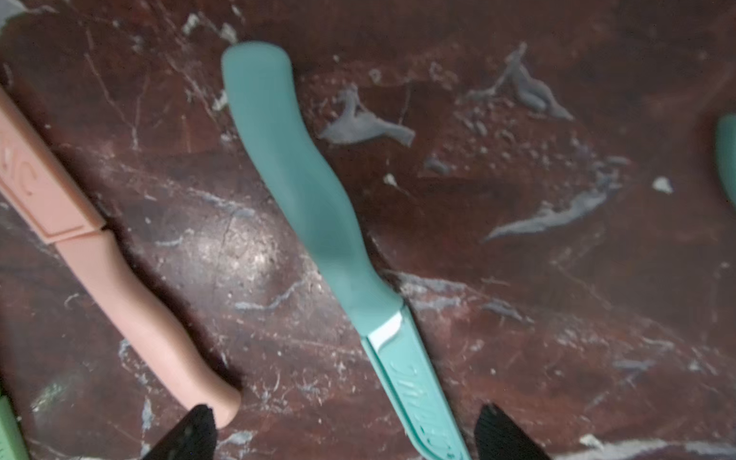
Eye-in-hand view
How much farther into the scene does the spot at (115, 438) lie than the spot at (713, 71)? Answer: ~6.3 cm
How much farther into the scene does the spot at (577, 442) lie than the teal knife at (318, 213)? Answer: ~4.5 cm
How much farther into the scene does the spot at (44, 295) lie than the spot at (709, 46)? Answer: ~3.3 cm
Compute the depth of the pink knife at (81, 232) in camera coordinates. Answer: ~9.7 cm
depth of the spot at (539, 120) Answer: ~9.0 cm
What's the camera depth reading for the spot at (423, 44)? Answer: ~8.3 cm
